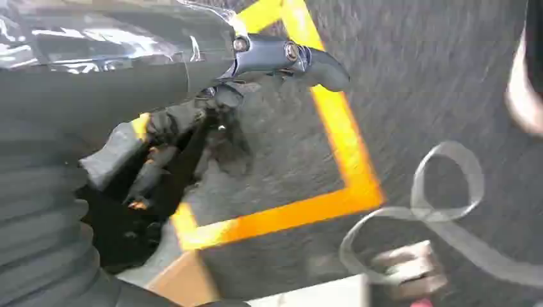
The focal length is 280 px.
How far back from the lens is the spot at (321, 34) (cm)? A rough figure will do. 32 cm.
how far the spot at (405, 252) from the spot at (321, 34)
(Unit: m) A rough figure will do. 0.29 m.
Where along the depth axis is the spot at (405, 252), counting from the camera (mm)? 341 mm.
